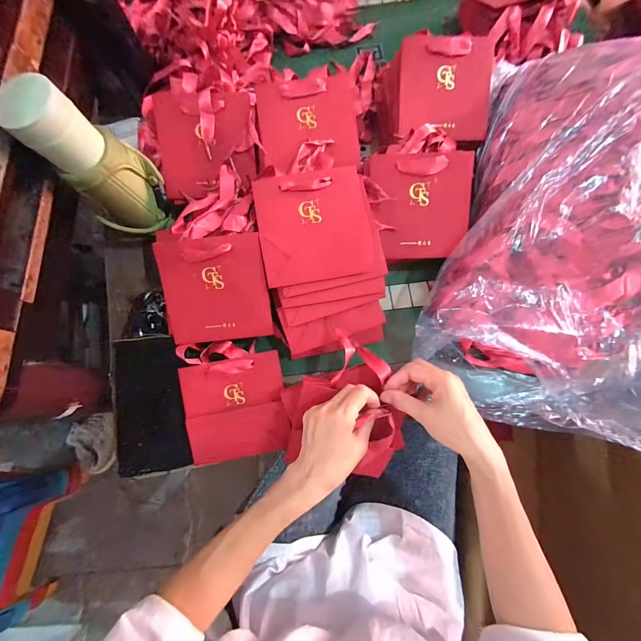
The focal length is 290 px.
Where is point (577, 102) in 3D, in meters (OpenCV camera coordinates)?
(0.329, -0.280, 0.372)

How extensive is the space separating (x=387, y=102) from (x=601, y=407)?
0.555 metres

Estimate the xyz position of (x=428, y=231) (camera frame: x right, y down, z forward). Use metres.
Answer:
(0.155, -0.128, 0.417)

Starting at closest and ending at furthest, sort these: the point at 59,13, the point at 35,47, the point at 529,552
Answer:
the point at 529,552, the point at 35,47, the point at 59,13

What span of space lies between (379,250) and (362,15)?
571mm

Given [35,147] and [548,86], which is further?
[548,86]

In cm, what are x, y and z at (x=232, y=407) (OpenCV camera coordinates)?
(-12.6, 12.5, 41.4)

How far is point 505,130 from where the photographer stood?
1.400 ft

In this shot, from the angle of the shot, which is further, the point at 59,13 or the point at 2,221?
the point at 59,13

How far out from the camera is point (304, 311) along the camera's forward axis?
1.291 feet

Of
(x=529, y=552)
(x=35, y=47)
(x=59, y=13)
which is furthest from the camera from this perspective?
(x=59, y=13)

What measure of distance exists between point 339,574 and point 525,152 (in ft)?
2.049

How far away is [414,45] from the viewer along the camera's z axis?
1.414ft

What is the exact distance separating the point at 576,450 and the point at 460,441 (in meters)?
0.619

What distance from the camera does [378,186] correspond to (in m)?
0.396

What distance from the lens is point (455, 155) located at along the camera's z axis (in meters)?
0.388

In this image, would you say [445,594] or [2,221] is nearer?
[2,221]

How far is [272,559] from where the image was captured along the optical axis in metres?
0.407

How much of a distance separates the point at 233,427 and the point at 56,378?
1083 mm

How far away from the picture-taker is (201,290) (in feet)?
1.285

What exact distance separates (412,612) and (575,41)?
0.939 meters

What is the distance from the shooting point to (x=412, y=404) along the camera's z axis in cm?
33.7

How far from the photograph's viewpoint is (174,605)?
283mm
